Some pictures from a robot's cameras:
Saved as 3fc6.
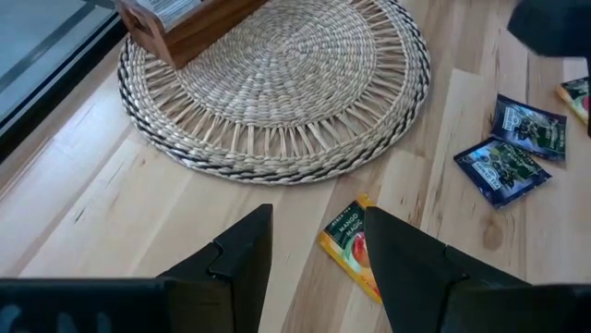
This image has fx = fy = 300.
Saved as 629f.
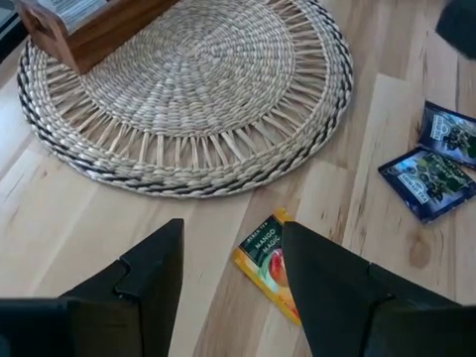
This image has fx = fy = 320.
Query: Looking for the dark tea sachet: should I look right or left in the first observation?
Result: right
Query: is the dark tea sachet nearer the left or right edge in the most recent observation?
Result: right
